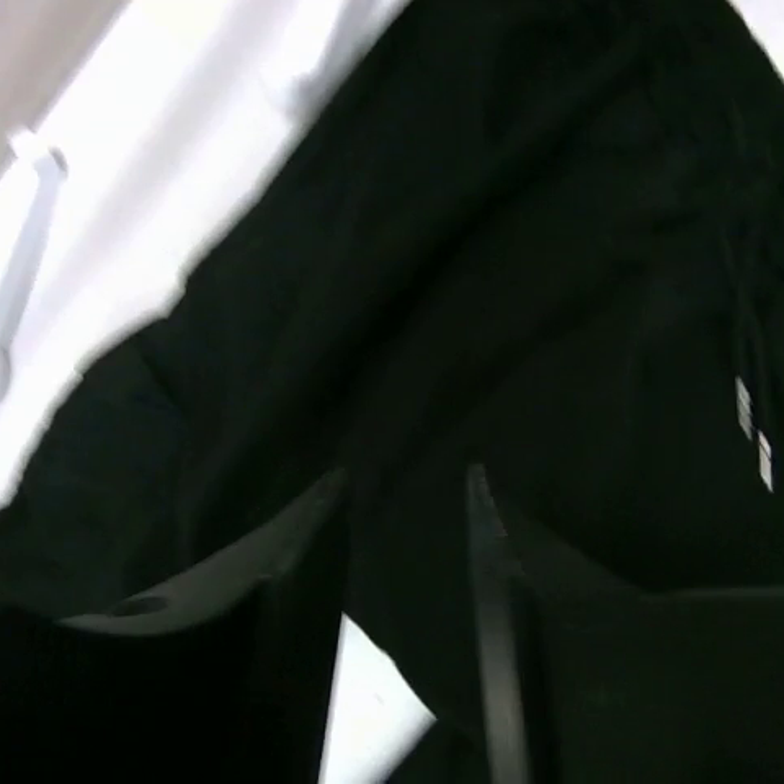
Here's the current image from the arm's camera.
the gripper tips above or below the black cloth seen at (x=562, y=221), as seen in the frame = Below
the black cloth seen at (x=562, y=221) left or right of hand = Right
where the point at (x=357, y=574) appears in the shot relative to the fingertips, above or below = Below
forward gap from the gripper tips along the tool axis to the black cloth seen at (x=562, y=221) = 156 millimetres
